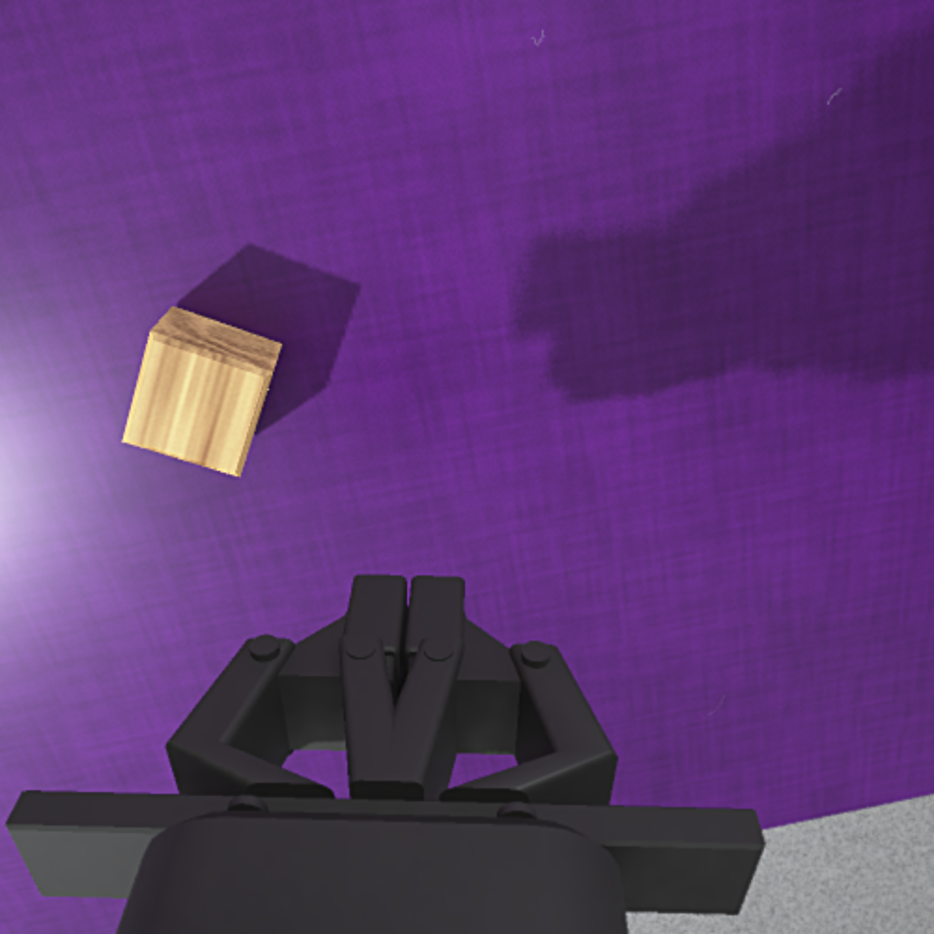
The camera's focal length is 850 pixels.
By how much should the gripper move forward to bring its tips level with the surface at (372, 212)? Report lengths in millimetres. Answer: 71 mm.
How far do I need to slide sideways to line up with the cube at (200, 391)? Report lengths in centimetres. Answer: Left 4.4 cm.
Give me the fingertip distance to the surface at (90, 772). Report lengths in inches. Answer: 5.4 in.
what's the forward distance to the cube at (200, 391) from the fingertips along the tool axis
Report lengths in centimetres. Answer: 3.7 cm.
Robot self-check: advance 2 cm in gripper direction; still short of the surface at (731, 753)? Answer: Yes.
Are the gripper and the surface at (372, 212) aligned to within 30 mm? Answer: No.
